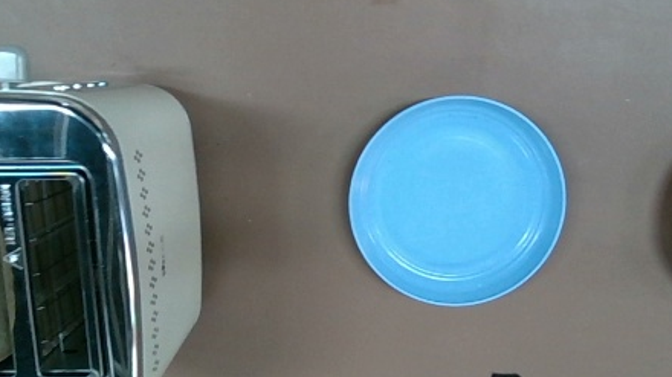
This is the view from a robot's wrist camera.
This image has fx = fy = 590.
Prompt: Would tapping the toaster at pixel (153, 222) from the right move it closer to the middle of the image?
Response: No.

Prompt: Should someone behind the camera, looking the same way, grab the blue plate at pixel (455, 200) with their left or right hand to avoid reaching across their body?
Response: Right.

